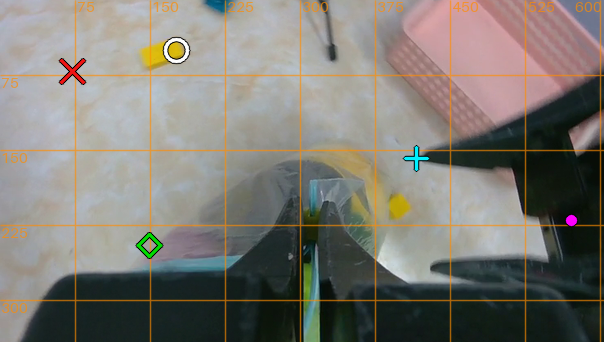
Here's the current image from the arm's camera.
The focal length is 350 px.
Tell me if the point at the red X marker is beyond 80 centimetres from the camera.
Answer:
nope
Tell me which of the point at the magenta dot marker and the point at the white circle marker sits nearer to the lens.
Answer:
the point at the magenta dot marker
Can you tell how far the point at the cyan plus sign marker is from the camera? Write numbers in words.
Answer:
forty-nine centimetres
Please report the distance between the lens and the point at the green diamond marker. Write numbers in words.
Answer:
forty-two centimetres
